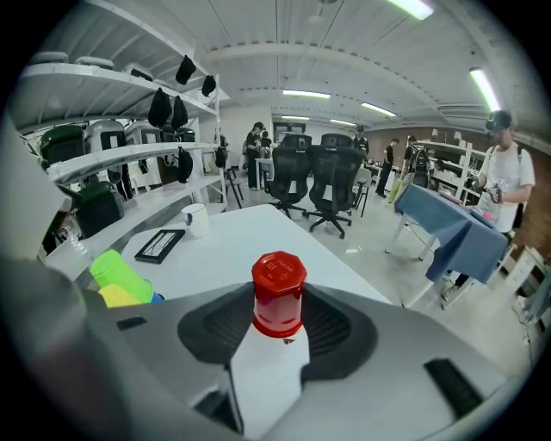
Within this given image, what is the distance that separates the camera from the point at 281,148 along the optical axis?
46.20 inches

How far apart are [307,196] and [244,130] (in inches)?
149.15

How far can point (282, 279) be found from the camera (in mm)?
98

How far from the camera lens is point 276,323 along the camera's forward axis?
3.97 inches

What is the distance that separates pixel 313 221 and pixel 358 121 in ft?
18.095

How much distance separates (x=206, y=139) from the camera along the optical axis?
4.105m

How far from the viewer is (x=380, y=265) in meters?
1.081

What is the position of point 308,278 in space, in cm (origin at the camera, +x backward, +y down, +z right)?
(-26.7, 12.7, 6.5)

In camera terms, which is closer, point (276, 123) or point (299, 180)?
point (299, 180)

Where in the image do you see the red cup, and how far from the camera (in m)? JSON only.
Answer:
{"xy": [278, 294], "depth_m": 0.090}

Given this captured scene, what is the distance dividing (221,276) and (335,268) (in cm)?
26.7

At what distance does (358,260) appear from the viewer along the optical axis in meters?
1.166

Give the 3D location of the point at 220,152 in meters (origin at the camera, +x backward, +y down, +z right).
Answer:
(-1.516, -0.894, -0.767)

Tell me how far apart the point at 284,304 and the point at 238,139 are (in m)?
5.576

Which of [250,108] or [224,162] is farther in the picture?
[250,108]

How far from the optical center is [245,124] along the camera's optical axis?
4.134m

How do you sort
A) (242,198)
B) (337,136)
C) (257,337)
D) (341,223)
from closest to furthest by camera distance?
1. (257,337)
2. (337,136)
3. (341,223)
4. (242,198)

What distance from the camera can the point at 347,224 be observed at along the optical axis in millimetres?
1777
